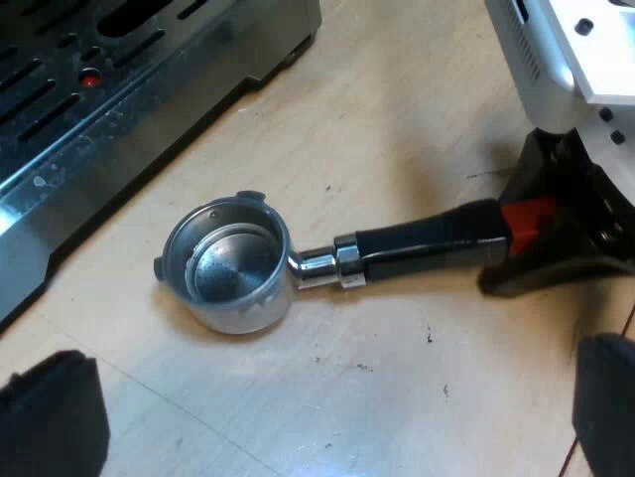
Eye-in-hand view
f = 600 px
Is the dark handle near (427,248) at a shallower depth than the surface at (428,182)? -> yes
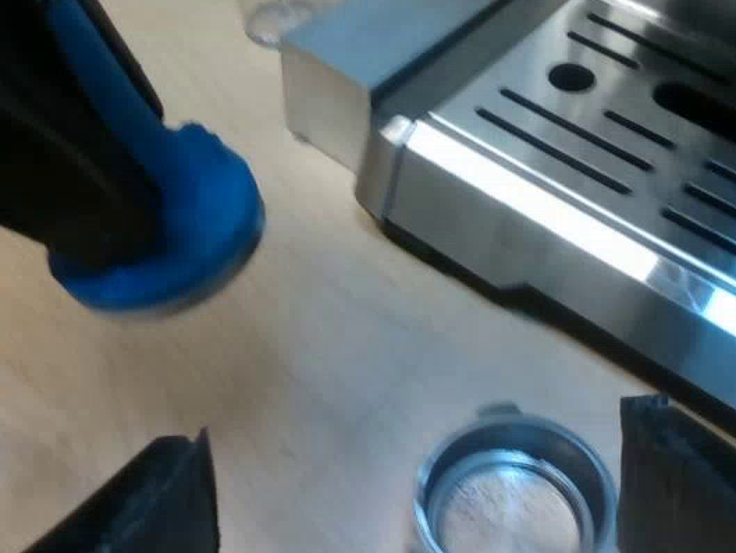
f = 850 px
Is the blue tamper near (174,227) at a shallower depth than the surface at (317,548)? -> yes
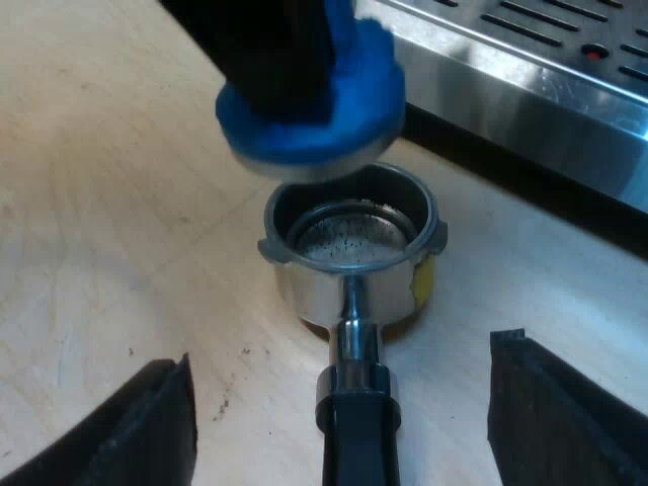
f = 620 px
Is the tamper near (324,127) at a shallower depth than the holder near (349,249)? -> yes
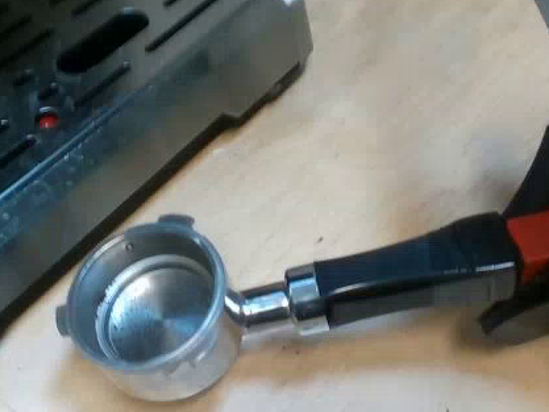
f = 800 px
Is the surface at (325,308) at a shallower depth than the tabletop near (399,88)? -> yes
